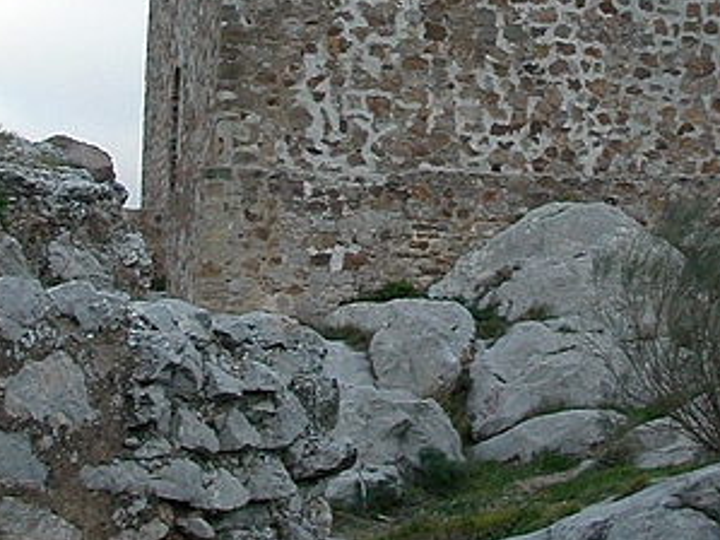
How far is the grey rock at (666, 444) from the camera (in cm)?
859.4
